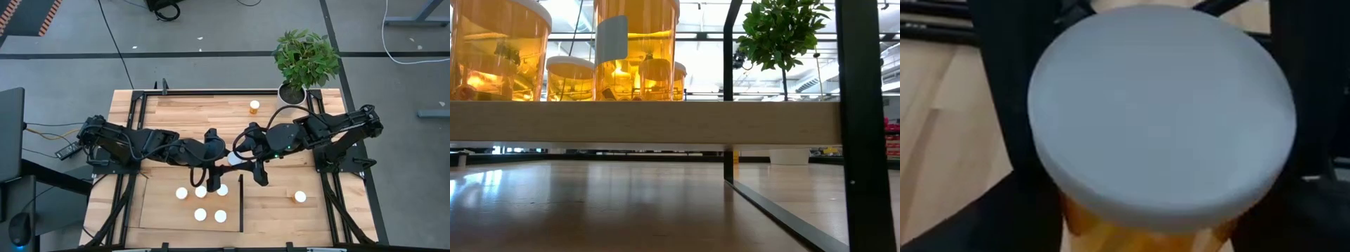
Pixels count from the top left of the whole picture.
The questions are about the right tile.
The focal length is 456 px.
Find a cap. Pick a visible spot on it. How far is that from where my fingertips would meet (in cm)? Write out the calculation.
Where the fingertips would meet: pixel (1148, 170), depth ~ 11.0 cm
Cap: pixel (1054, 164), depth ~ 7.1 cm
Forward = object depth - fingertip depth = 7.1 - 11.0 = -3.9 cm
Right of the fingertips ~ -1.8 cm
Down from the fingertips ~ -0.8 cm
Distance = sqrt(forward**2 + right**2 + down**2) = sqrt((-3.9)**2 + (-1.8)**2 + (-0.8)**2) = 4.4 cm
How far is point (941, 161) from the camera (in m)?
0.512
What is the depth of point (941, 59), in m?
0.621
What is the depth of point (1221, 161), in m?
0.070
